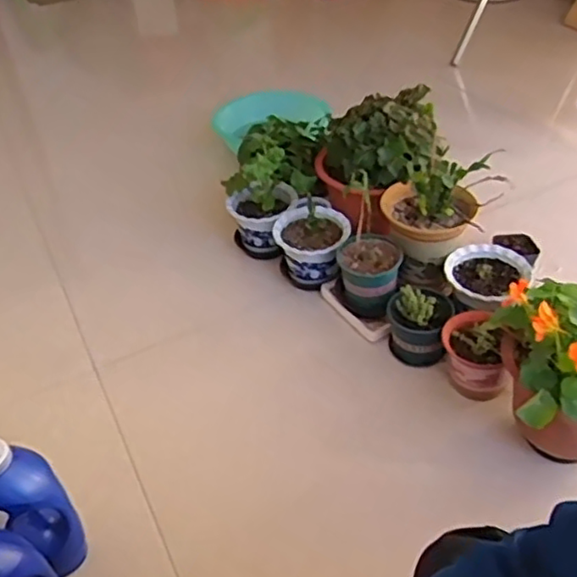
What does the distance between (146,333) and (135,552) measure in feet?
1.918

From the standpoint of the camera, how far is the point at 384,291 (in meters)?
1.509

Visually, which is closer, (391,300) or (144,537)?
(144,537)

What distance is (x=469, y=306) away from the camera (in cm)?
145.7

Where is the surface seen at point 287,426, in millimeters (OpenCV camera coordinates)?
(-1, 284, 1402)

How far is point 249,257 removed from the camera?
1.797 meters

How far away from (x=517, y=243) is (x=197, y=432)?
888 mm

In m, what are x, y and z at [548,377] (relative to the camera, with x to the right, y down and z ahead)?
(0.429, 0.146, 1.096)

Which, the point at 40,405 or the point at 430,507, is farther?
the point at 40,405

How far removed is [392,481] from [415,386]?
0.221 meters

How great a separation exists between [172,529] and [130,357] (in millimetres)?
500

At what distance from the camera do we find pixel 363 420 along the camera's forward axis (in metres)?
1.412

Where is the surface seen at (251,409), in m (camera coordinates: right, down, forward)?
(-0.078, 0.257, 1.444)

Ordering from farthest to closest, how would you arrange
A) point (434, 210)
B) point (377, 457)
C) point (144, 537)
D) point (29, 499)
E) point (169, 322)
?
point (169, 322) > point (434, 210) > point (377, 457) > point (144, 537) > point (29, 499)

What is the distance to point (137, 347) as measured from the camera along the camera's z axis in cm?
163.2

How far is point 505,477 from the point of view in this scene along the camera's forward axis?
1.295 m

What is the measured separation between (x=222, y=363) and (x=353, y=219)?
47.6cm

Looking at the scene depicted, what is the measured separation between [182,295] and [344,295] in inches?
16.94

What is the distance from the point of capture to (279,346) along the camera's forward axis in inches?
62.56

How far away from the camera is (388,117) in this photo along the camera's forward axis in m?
1.610

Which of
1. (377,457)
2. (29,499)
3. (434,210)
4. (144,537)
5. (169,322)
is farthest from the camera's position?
(169,322)

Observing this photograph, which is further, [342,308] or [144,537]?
[342,308]

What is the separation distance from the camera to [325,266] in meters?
1.606
